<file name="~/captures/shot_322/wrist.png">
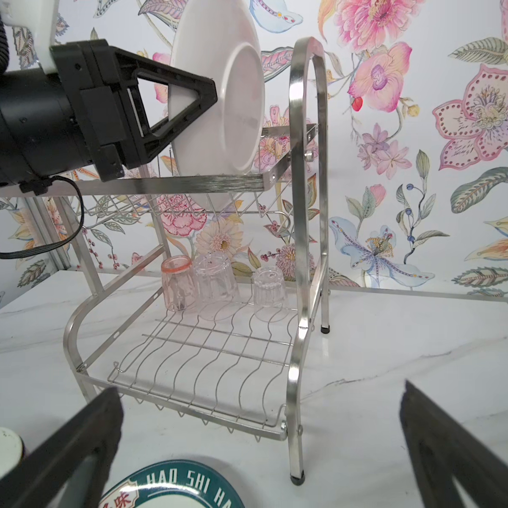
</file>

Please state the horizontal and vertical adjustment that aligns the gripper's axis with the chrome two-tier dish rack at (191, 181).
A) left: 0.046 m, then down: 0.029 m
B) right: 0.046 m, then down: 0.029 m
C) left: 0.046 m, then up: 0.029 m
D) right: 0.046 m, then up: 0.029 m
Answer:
C
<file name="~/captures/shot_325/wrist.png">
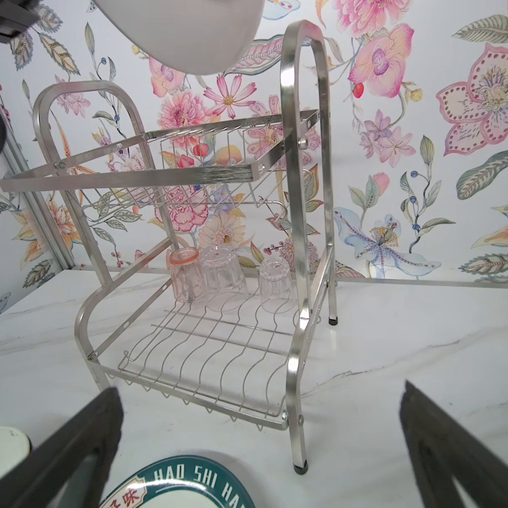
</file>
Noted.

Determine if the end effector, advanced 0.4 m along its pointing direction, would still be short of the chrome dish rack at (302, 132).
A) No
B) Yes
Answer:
A
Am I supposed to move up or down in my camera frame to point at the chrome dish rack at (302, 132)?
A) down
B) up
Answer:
B
